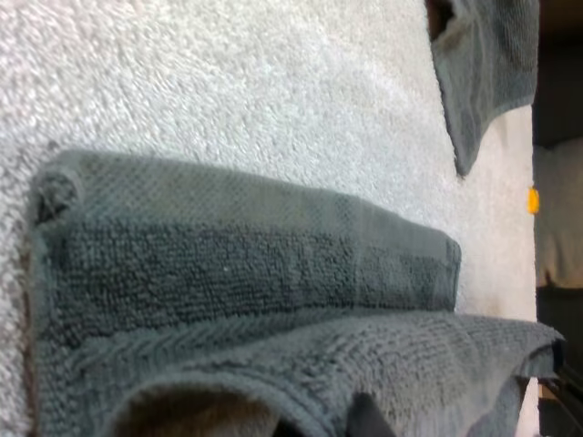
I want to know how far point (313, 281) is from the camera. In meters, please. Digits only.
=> 0.147
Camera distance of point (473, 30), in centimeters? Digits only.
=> 37.9
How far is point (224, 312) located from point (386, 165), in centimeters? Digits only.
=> 17.4
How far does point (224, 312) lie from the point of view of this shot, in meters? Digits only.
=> 0.119
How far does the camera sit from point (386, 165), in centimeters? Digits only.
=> 27.5
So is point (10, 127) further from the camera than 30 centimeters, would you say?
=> No
